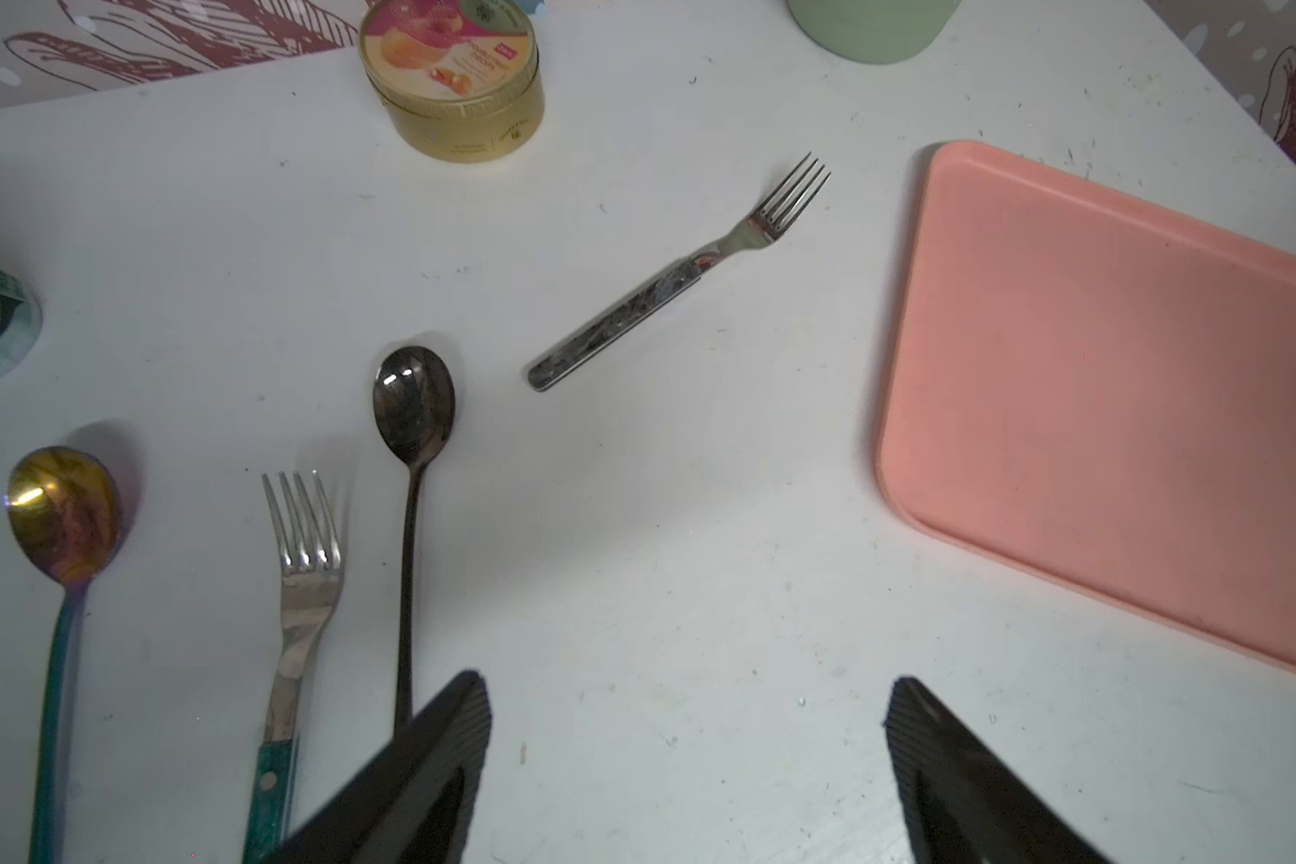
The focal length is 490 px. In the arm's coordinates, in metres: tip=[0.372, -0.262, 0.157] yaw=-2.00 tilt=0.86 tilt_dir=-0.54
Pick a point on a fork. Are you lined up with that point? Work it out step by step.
Fork: pixel (779, 210)
Where the gripper would land, going straight down: (653, 656)
Error right in the picture ≈ 0.078 m
Error up in the picture ≈ 0.251 m
Picture right, in the arm's axes = (cos(yaw), sin(yaw)) = (cos(-2.00), sin(-2.00)) = (-0.416, -0.909)
Picture up, in the arm's axes = (-sin(yaw), cos(yaw)) = (0.909, -0.416)
Move = error right · picture right + error up · picture up = 0.078 · (-0.416, -0.909) + 0.251 · (0.909, -0.416) = (0.196, -0.175) m
New position = tip + move = (0.372, -0.262) + (0.196, -0.175) = (0.568, -0.437) m
Length of the move = √(0.196² + (-0.175)²) = 0.263 m
Lined up (within 0.02 m)? 0.263 ≥ 0.02, so no
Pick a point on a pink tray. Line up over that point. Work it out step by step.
Pink tray: pixel (1144, 410)
Where the gripper would land, going straight down: (653, 656)
Error right in the picture ≈ 0.299 m
Error up in the picture ≈ 0.126 m
Picture right, in the arm's axes = (cos(yaw), sin(yaw)) = (cos(-2.00), sin(-2.00)) = (-0.416, -0.909)
Picture up, in the arm's axes = (-sin(yaw), cos(yaw)) = (0.909, -0.416)
Move = error right · picture right + error up · picture up = 0.299 · (-0.416, -0.909) + 0.126 · (0.909, -0.416) = (-0.010, -0.324) m
New position = tip + move = (0.372, -0.262) + (-0.010, -0.324) = (0.362, -0.586) m
Length of the move = √((-0.010)² + (-0.324)²) = 0.324 m
Lined up before moving (within 0.02 m)? 0.324 ≥ 0.02, so no
